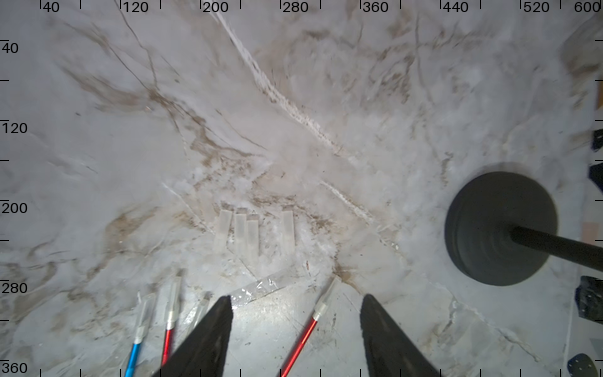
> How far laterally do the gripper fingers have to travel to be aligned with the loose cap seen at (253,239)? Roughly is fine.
5cm left
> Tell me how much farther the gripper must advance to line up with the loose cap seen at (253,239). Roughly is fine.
roughly 11cm
